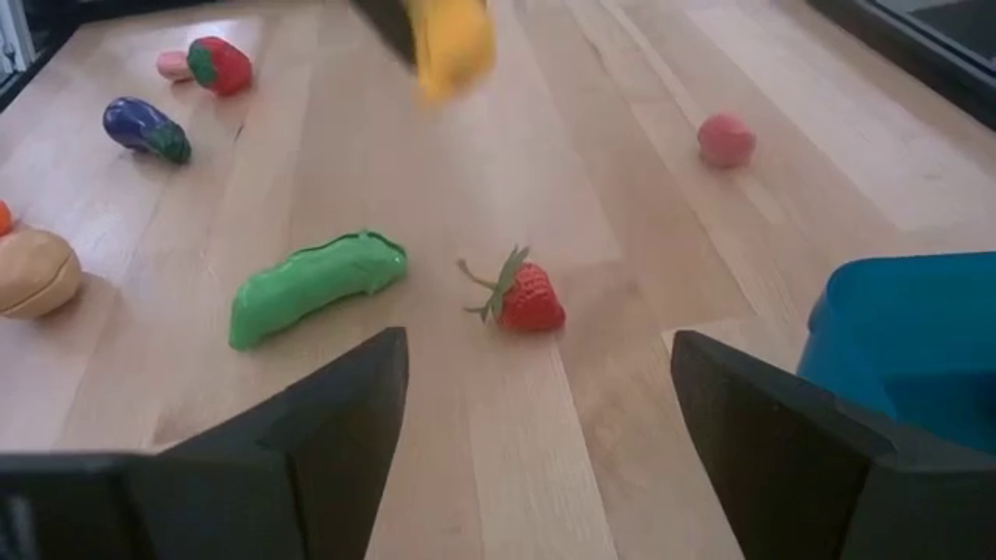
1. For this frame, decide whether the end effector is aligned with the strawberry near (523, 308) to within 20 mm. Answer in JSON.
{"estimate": false}
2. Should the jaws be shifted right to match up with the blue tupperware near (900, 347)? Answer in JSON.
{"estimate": true}
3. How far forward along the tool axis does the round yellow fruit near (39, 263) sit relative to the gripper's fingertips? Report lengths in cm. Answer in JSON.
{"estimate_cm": 15}
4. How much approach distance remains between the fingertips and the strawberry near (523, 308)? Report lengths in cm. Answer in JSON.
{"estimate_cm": 12}
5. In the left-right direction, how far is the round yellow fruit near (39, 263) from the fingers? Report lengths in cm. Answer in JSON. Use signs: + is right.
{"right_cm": -25}
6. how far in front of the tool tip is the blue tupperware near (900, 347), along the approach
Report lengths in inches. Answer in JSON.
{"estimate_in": 3}
